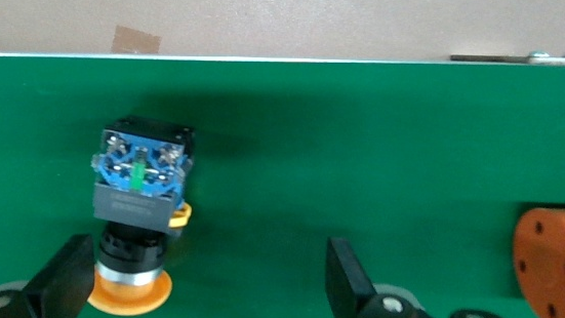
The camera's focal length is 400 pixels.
- What move in the plane at right angles to the fingers makes the tool tip face the yellow button at (139, 205) head-on (mm)?
- Left 29 mm, up 20 mm.
